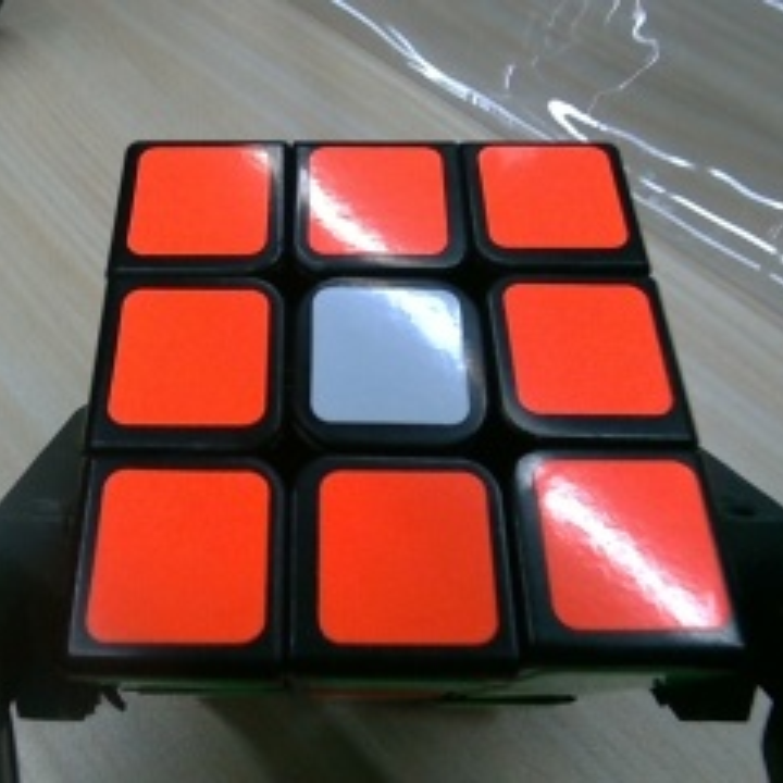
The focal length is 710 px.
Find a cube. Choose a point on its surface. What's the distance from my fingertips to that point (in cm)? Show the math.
Where the fingertips would meet: at (351, 432), depth ≈ 11.2 cm
Cube: at (386, 406), depth ≈ 6.8 cm
Ahead = object depth - fingertip depth = 6.8 - 11.2 = -4.4 cm
Right of the fingertips ≈ 0.0 cm
Down from the fingertips ≈ -0.5 cm
Straight-line distance = √(ahead² + right² + down²) = √((-4.4)² + 0.0² + (-0.5)²) = 4.4 cm
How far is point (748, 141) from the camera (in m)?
0.163
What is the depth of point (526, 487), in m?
0.065
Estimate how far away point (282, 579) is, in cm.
6.1
